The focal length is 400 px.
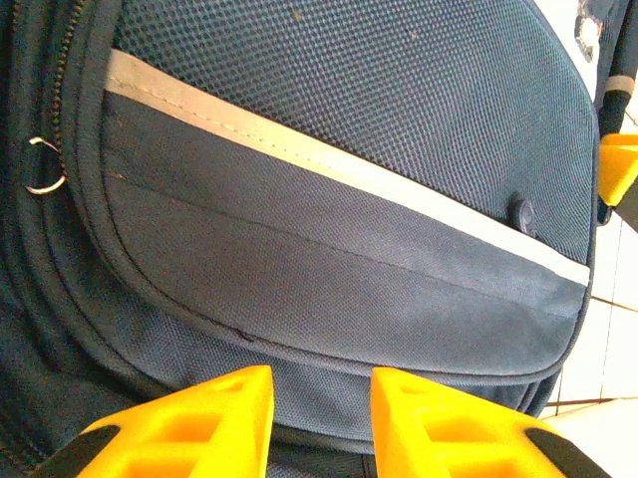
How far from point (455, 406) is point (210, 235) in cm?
7.3

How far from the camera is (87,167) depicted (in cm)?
9.5

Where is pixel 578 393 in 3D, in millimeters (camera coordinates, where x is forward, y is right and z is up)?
(366, 245, -143)

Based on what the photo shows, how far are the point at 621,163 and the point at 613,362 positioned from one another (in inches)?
11.92

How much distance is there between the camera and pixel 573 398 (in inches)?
14.18

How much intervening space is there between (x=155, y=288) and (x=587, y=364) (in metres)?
0.422

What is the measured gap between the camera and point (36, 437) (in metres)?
0.111

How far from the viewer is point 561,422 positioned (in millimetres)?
340

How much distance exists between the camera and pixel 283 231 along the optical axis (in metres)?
0.115

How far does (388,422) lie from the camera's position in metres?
0.074

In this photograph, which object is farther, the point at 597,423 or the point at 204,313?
the point at 597,423

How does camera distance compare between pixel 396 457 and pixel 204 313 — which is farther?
pixel 204 313

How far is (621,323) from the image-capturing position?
42.8 centimetres

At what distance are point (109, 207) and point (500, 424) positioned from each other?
9.8 centimetres

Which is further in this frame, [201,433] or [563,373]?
[563,373]

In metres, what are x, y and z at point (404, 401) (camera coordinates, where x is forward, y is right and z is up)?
(0.073, 0.016, -0.030)

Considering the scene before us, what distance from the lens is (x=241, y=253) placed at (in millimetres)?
112

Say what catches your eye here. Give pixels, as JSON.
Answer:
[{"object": "student bag", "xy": [349, 200]}]
